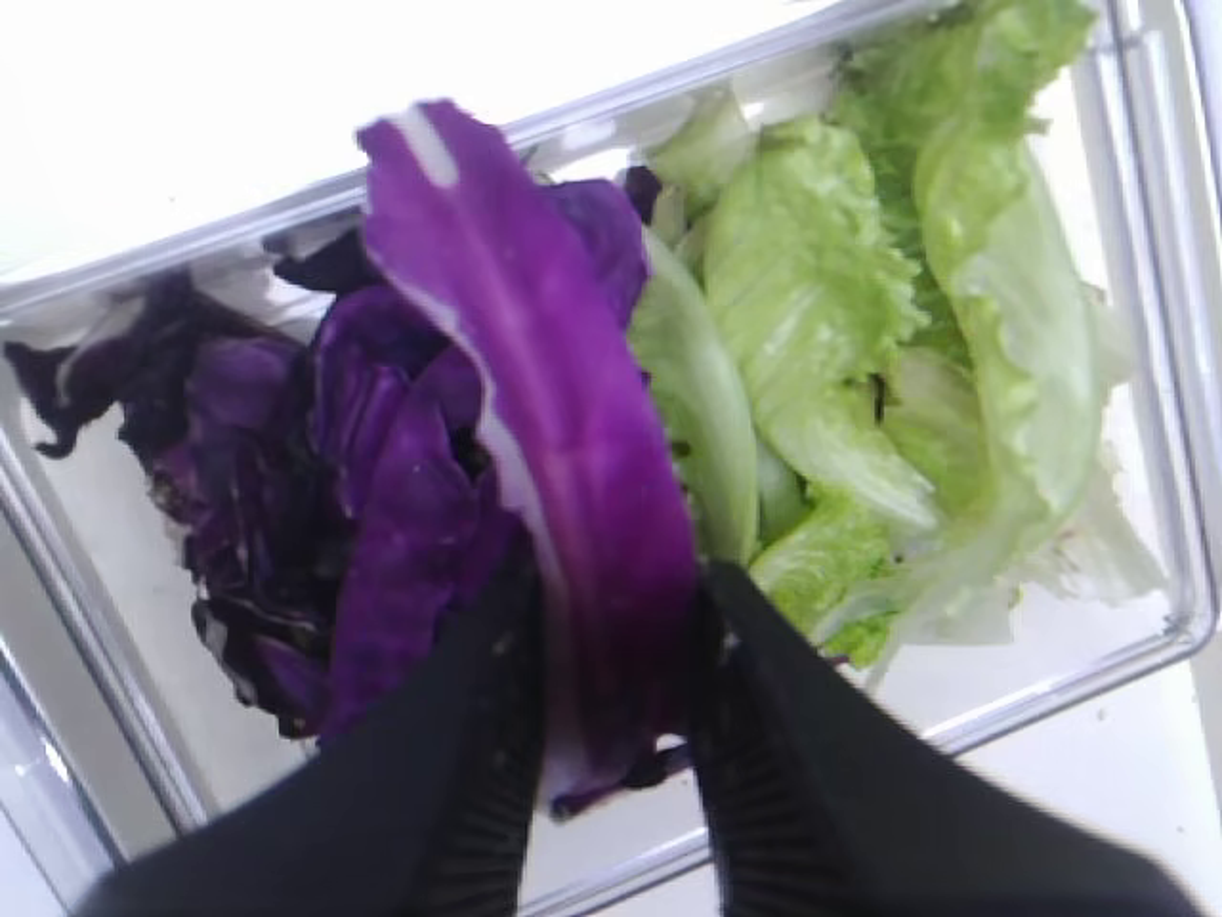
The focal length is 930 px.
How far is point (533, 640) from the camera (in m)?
0.103
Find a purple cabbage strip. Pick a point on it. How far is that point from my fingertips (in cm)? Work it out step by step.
Where the fingertips would meet: pixel (620, 630), depth: about 12.1 cm
Purple cabbage strip: pixel (472, 243), depth: about 10.0 cm
Ahead = object depth - fingertip depth = 10.0 - 12.1 = -2.1 cm
Right of the fingertips: about -1.6 cm
Down from the fingertips: about -4.6 cm
Distance = sqrt(ahead^2 + right^2 + down^2) = sqrt((-2.1)^2 + (-1.6)^2 + (-4.6)^2) = 5.3 cm
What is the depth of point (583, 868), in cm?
22.6
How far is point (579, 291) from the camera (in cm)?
10.3
